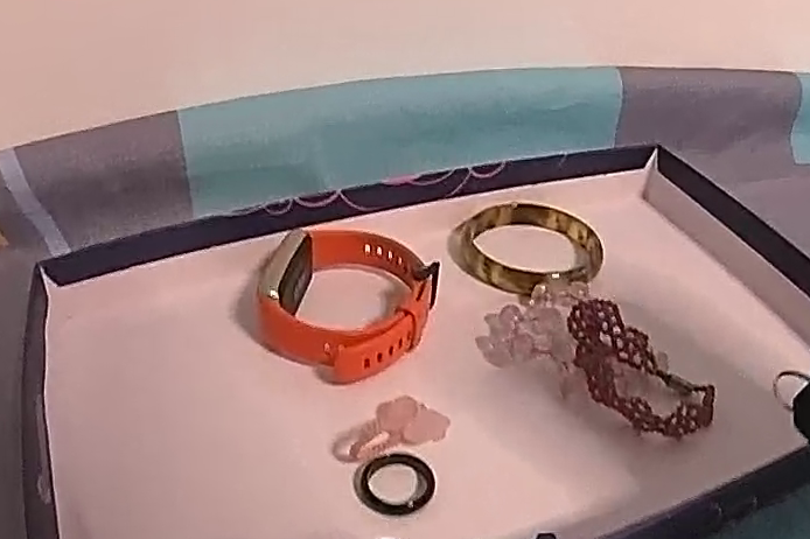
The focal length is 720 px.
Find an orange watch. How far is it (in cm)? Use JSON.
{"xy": [349, 352], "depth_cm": 23.5}
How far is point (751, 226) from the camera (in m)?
0.304
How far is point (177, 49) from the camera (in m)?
0.303
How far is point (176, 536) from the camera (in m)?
0.193
